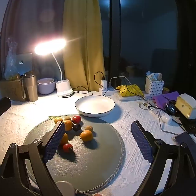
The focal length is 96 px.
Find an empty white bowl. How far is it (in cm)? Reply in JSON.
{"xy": [94, 105], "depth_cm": 45.3}
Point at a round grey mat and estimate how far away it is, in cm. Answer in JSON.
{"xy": [93, 161], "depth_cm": 19.6}
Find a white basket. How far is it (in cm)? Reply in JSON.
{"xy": [153, 85], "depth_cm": 47.8}
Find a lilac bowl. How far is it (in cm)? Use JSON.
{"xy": [46, 85], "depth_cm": 50.7}
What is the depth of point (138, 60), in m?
0.63
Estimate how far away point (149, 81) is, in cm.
49.3
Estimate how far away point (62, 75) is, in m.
0.57
